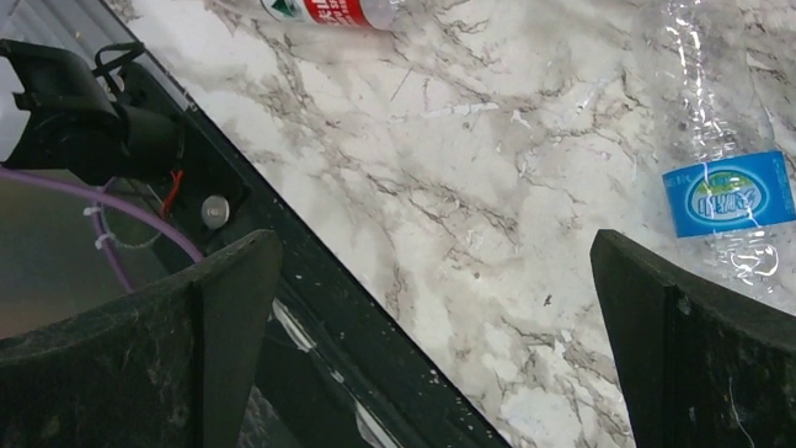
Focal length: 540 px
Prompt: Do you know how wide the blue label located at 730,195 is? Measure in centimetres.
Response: Just about 3.7 centimetres.

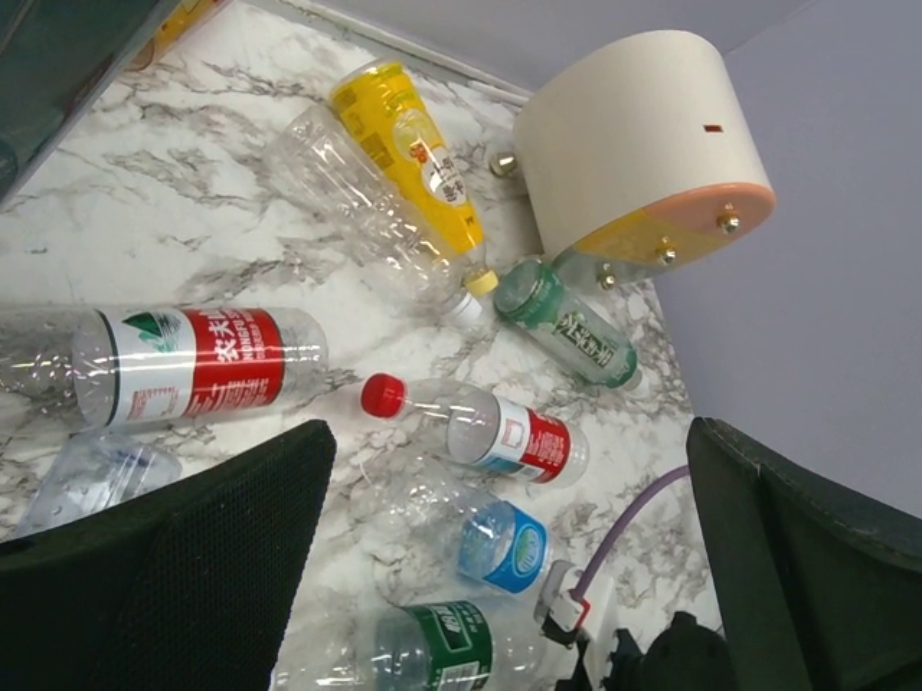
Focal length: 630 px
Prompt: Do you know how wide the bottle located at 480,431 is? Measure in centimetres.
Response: Just about 6.3 centimetres.

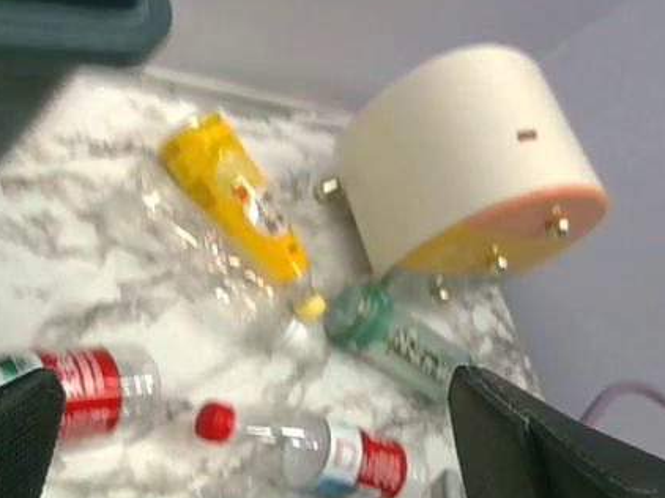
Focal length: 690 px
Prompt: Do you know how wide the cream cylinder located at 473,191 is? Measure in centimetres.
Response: Just about 22.5 centimetres.

